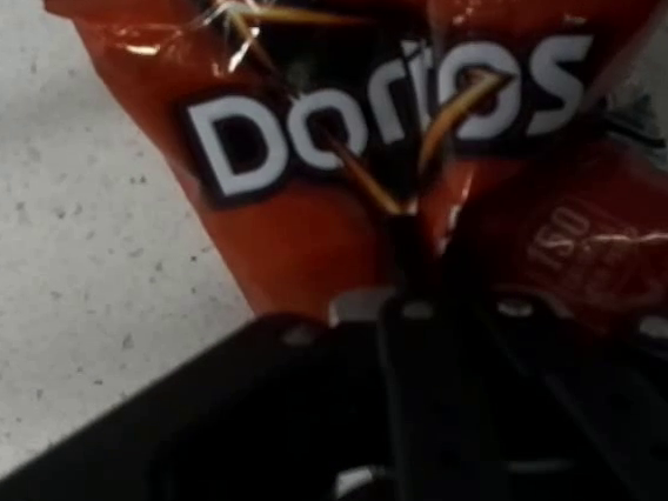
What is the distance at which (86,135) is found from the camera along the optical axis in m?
0.191

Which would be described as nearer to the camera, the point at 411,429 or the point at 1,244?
the point at 411,429

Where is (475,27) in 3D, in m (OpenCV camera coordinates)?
(0.021, -0.034, 0.130)

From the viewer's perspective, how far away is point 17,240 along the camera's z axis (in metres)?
0.200

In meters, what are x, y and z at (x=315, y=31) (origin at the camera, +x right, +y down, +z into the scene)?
(-0.003, -0.035, 0.135)

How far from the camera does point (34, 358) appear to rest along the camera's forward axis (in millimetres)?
214

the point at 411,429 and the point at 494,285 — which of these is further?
the point at 494,285

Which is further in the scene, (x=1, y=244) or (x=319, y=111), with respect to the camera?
(x=1, y=244)

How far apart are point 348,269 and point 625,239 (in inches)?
1.77

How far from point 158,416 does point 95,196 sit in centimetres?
10.5

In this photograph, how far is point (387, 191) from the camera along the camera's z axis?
0.477 feet

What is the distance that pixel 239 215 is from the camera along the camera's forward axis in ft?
0.491

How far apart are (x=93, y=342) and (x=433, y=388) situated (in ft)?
0.432

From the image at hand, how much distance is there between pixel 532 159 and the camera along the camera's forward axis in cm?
14.2

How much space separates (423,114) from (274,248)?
0.114 ft

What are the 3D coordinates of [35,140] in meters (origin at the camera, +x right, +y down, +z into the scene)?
(-0.068, -0.025, 0.190)

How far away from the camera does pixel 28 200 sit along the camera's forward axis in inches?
7.72

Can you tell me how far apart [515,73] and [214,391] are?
0.066 metres

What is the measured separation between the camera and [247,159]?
0.475ft

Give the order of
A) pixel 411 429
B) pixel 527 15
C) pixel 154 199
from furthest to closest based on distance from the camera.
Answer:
pixel 154 199 → pixel 527 15 → pixel 411 429

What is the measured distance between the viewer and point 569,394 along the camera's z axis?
4.09 inches

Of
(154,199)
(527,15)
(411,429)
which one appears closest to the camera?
(411,429)
